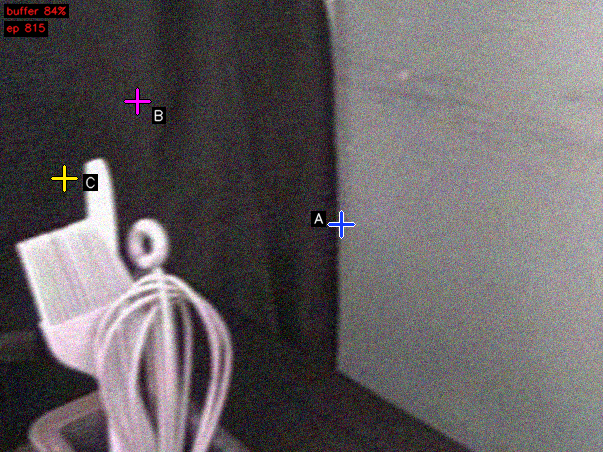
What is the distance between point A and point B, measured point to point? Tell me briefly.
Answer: Around 12 in, point to point.
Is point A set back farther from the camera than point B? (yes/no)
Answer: Yes
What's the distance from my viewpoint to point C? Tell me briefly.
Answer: Maybe 33 in.
